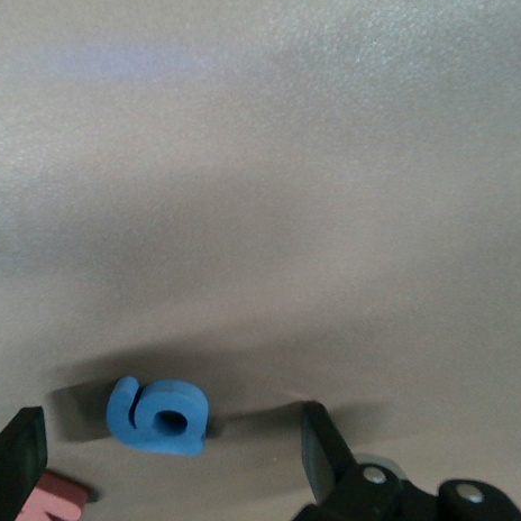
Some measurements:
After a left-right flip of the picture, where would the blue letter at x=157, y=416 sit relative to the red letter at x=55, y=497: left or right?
left
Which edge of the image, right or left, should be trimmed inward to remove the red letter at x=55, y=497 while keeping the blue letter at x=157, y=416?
left
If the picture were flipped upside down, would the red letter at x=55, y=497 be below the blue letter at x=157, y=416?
no
